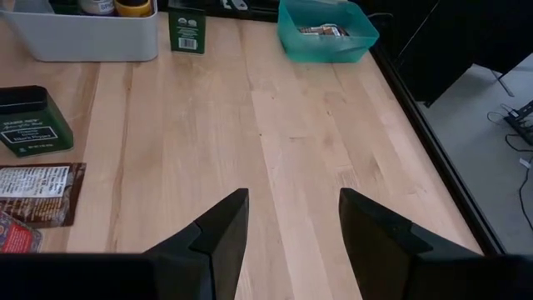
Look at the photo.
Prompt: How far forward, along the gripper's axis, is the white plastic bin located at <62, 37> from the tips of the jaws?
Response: Approx. 306 millimeters

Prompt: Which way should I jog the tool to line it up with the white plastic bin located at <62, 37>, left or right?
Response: Left

